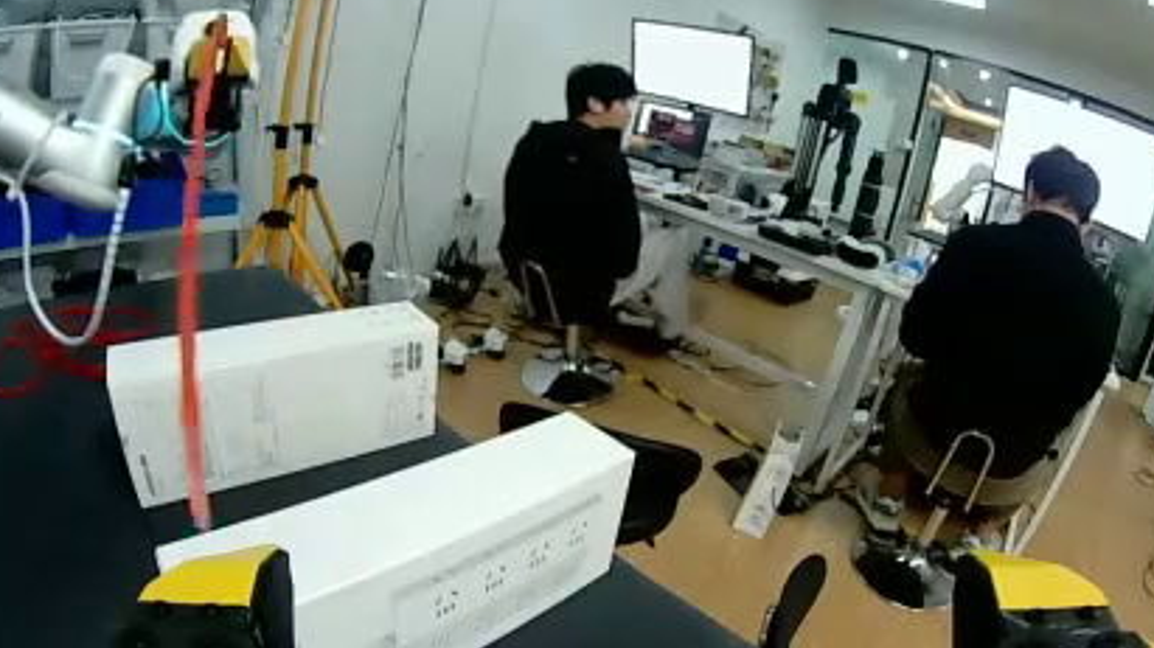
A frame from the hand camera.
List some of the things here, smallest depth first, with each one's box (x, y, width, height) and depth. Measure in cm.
- white rectangular box: [107, 303, 331, 202]; 39.1 cm
- white desk: [637, 194, 278, 294]; 170.9 cm
- computer monitor: [632, 17, 123, 101]; 243.9 cm

